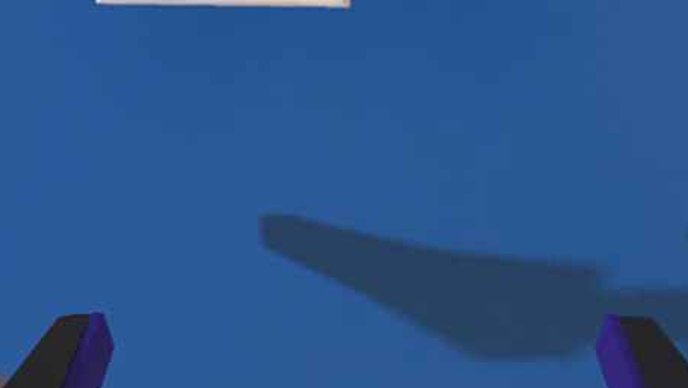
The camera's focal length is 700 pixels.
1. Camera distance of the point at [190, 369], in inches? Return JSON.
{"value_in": 7.9}
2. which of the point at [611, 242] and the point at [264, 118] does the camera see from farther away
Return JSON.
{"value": "point at [611, 242]"}
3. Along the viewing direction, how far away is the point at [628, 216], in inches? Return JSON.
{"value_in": 6.5}
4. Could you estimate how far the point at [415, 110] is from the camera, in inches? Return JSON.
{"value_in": 5.7}
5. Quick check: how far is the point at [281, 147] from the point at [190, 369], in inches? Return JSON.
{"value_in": 3.3}
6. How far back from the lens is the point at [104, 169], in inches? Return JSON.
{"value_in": 6.0}
